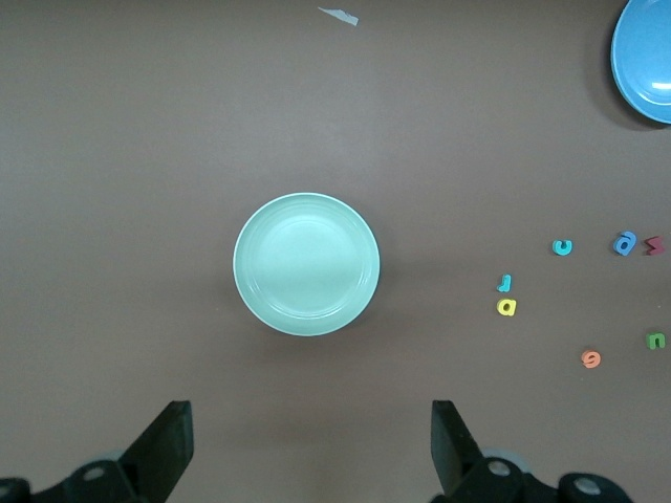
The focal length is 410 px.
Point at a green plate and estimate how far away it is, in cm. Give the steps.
Pixel: (306, 257)
Opposite edges: (233, 264), (379, 264)
Apparent size = 379 - 233 = 146 px
True size ≈ 19.7 cm
Depth = focal length · true size / apparent size = 410 · 19.7 / 146 = 55.3 cm
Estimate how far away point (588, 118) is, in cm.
56.0
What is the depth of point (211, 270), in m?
0.573
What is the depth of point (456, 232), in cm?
57.7
